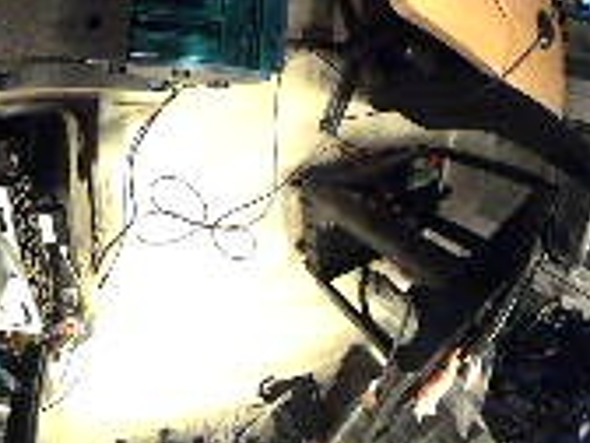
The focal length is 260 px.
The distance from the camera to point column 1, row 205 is sixteen centimetres.
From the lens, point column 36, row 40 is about nine centimetres away.
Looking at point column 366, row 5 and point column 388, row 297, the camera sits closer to point column 366, row 5.
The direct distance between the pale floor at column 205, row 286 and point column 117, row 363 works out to sixty-nine centimetres.
